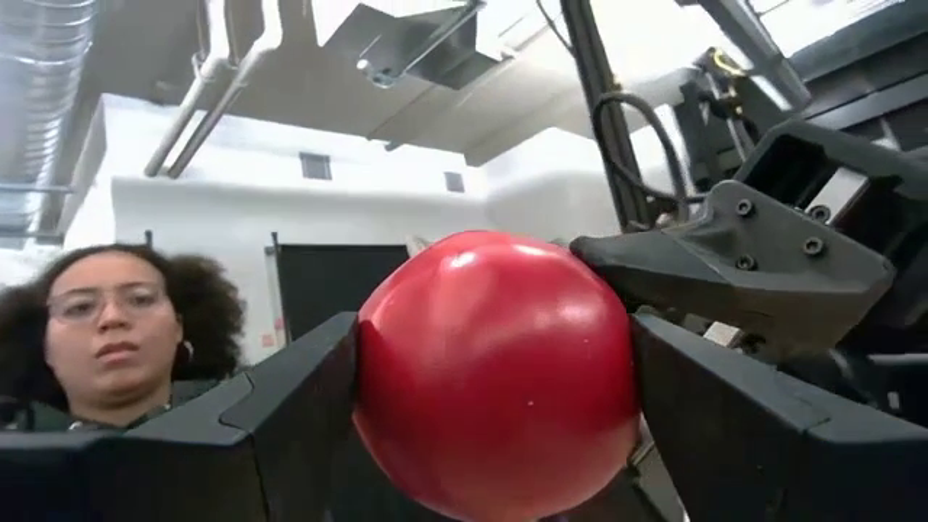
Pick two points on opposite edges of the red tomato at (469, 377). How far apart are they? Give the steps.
Physical size: about 5.7 cm
Edges: (358, 377), (632, 377)
Size in pixels = 632 - 358 = 274 px
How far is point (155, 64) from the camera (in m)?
2.788
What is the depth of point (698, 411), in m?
0.082
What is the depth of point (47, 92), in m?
2.300
